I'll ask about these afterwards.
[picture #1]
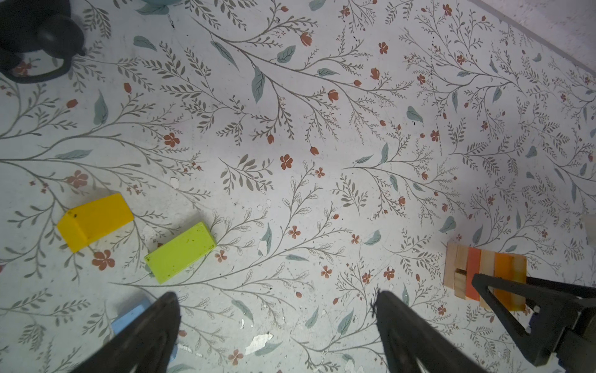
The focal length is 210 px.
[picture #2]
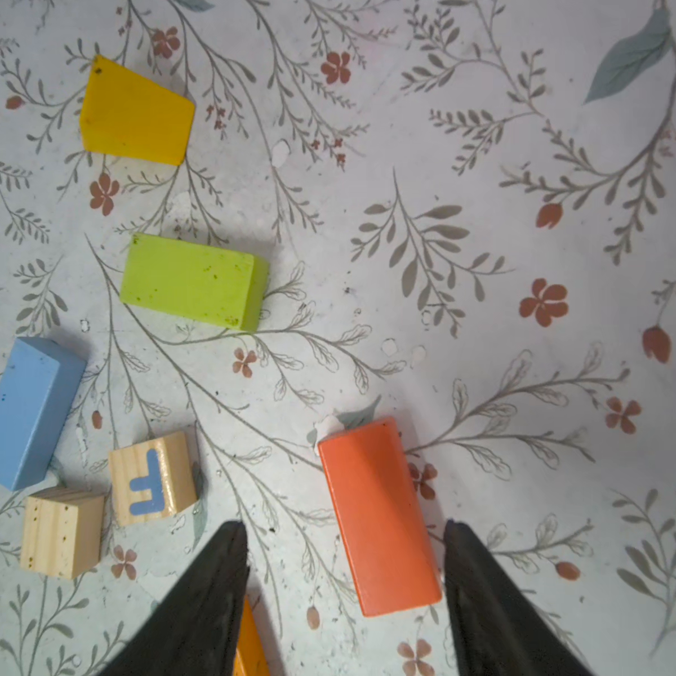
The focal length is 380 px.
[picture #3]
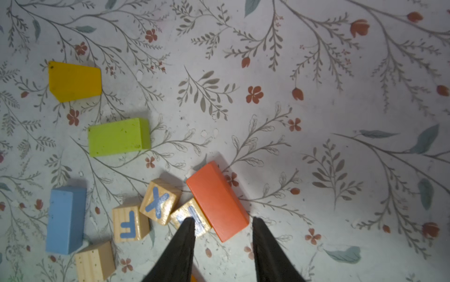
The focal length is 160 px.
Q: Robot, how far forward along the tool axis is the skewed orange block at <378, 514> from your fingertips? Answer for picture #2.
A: Roughly 3.2 centimetres.
